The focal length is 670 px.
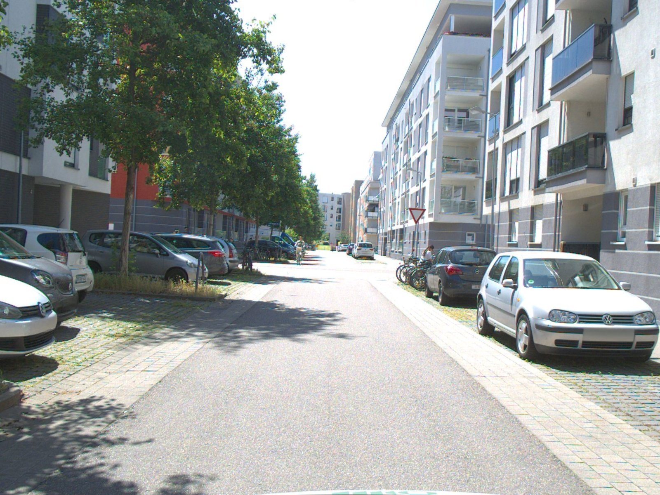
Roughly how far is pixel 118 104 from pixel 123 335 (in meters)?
7.83

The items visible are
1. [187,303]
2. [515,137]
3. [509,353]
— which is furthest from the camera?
[515,137]

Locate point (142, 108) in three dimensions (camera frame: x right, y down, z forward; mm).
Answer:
(-4999, -3539, 17915)

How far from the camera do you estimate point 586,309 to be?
8495 millimetres

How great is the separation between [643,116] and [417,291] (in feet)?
27.3

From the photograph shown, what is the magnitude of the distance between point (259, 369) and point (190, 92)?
10714mm

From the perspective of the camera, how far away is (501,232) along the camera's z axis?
28.8 meters

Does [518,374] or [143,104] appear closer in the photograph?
[518,374]

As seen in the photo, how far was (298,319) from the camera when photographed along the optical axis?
13002 millimetres

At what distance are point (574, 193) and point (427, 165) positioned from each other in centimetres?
3143

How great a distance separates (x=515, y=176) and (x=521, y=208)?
83.0 inches

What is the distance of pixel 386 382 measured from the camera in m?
7.23

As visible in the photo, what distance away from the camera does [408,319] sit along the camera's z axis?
43.7 ft

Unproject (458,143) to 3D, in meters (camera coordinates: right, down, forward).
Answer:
(9.68, -7.50, 50.05)

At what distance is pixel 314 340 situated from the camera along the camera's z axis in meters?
10.2

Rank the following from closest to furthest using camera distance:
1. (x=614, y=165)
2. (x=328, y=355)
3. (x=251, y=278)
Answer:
(x=328, y=355) → (x=614, y=165) → (x=251, y=278)

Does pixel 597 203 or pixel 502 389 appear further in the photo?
pixel 597 203

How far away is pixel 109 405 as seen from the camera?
6074 millimetres

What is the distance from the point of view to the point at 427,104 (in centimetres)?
5355

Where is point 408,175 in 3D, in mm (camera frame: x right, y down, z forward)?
(7708, -6688, 65057)

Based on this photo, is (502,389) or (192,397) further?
(502,389)

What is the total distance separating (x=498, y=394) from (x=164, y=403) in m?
3.25

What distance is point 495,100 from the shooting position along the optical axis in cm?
3185
